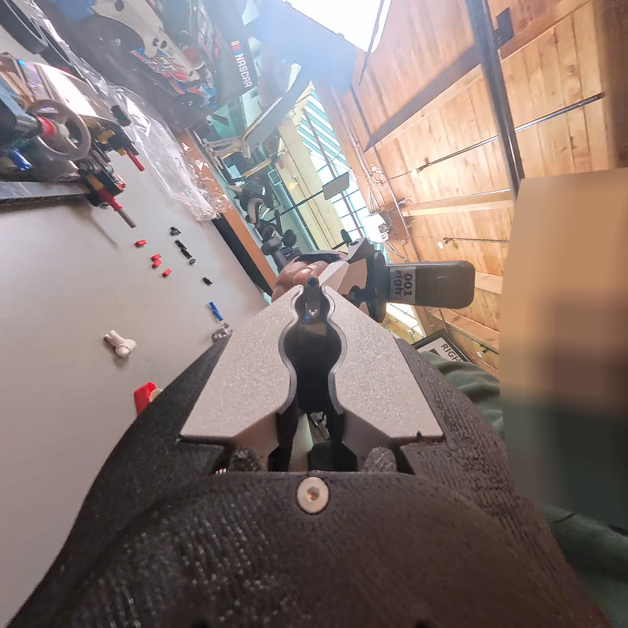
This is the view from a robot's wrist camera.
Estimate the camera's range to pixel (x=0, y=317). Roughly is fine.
10 cm.
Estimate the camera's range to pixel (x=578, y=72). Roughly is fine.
198 cm.
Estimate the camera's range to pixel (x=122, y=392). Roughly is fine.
14 cm.
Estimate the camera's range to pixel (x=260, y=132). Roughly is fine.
113 cm.
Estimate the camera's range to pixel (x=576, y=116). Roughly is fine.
213 cm.
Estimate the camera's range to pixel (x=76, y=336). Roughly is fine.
13 cm.
